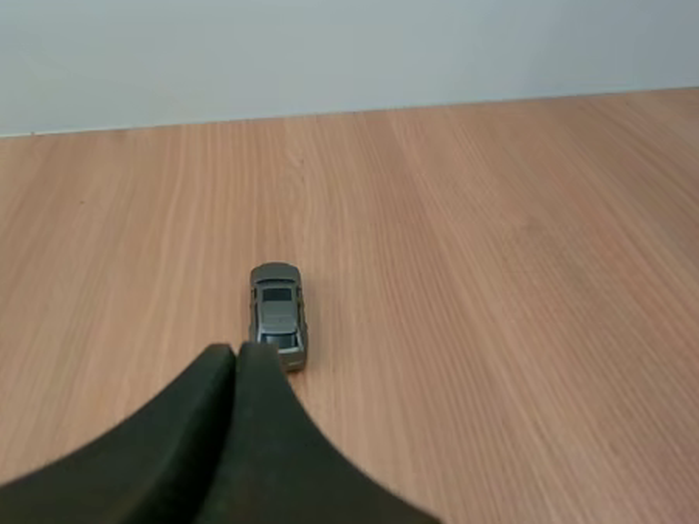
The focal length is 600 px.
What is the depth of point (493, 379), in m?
0.268
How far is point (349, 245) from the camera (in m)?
0.349
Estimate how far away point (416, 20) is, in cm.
45.2
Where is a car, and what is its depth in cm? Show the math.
Pixel: (278, 323)
Edges: (251, 317), (304, 317)
Apparent size = 304 - 251 = 53 px
True size ≈ 2.4 cm
Depth = focal length · true size / apparent size = 600 · 2.4 / 53 = 27.2 cm
